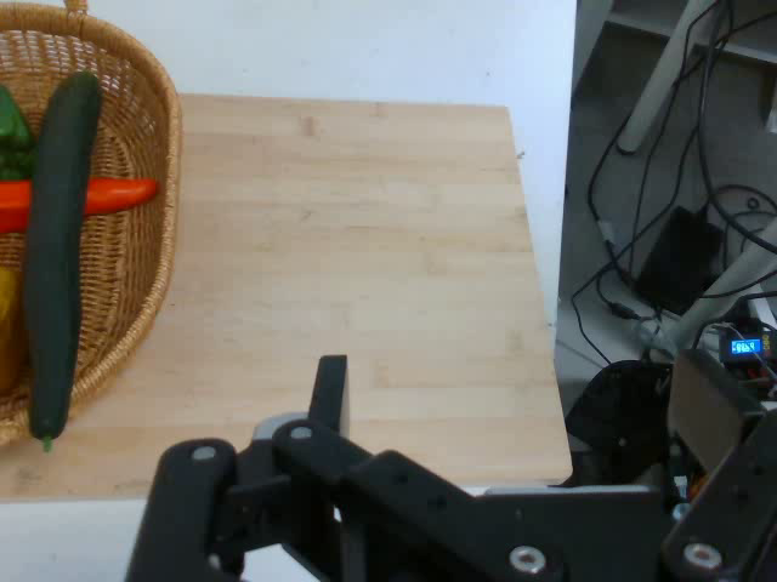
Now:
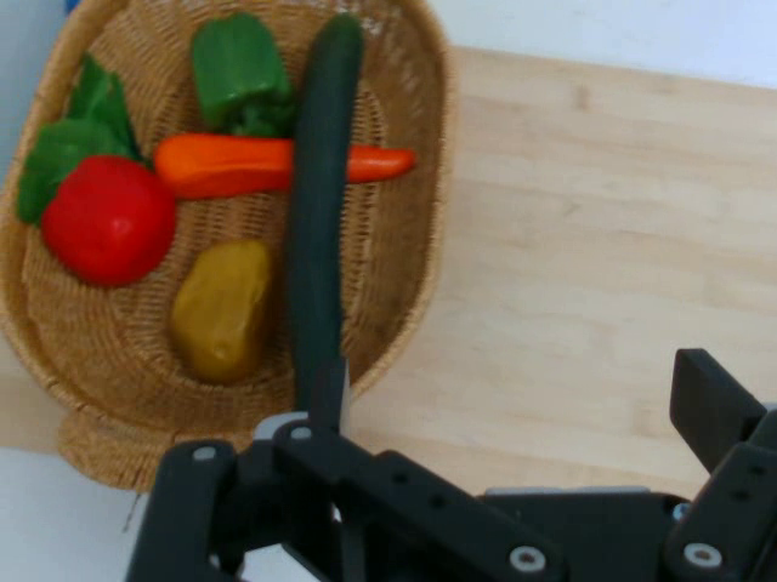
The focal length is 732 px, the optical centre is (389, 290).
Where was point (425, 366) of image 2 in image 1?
[183, 362]
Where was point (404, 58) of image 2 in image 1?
[142, 105]
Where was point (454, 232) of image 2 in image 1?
[204, 245]
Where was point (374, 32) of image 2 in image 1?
[114, 86]
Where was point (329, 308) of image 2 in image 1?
[64, 305]
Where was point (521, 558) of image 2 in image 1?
on the gripper
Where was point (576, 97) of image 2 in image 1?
[304, 126]
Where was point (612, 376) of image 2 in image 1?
[352, 344]
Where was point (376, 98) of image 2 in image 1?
[122, 142]
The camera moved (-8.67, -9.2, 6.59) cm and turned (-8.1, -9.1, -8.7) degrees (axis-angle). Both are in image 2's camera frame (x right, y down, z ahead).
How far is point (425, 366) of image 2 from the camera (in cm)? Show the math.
In image 1: (183, 362)
Lens distortion: small
Without the rotation = (183, 362) rotated by (8.1, 9.1, 8.7) degrees = (304, 236)
Disparity in y = 236 − 366 = -130 px
Pixels from centre = 236 − 290 = -54 px
Depth = (focal length × move down − pixels from centre × move ahead) ÷ disparity = (732 × (-9.2) − (-54) × 6.59) ÷ (-130) = (-6734.4 − (-355.86)) ÷ (-130) = -6378.54 ÷ (-130) = 49.1 cm
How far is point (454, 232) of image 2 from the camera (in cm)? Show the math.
In image 1: (204, 245)
Lens distortion: small
Without the rotation = (204, 245) rotated by (8.1, 9.1, 8.7) degrees = (338, 123)
Disparity in x = 338 − 454 = -116 px
Pixels from centre = 338 − 389 = -51 px
Depth = (focal length × move right − pixels from centre × move ahead) ÷ disparity = (732 × (-8.67) − (-51) × 6.59) ÷ (-116) = (-6346.44 − (-336.09)) ÷ (-116) = -6010.35 ÷ (-116) = 51.8 cm
